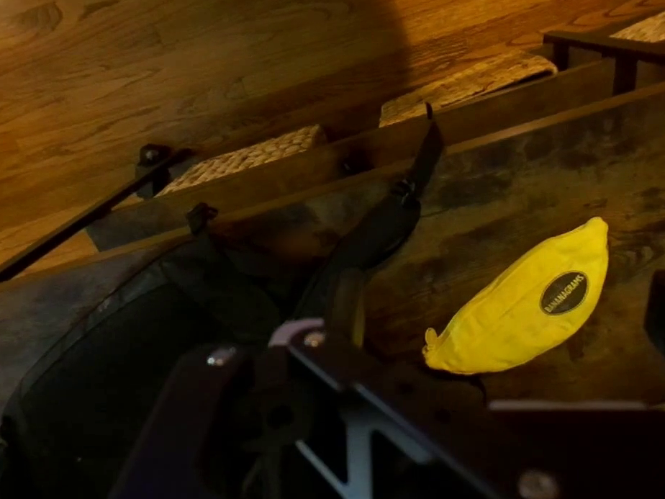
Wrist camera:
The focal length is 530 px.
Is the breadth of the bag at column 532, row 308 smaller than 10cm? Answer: Yep
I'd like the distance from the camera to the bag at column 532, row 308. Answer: Depth: 49.0cm.
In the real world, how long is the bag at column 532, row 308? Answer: Roughly 19.1cm at its longest.
